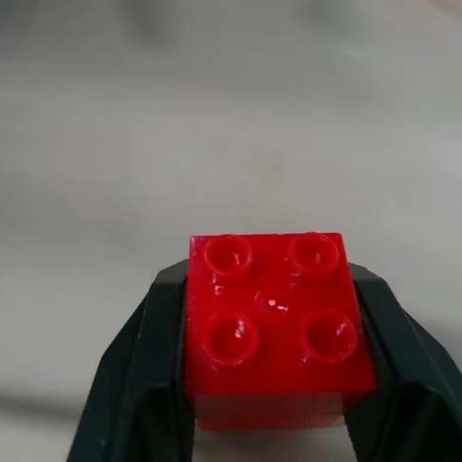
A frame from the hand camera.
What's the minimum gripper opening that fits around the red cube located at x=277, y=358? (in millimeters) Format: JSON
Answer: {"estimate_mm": 31}
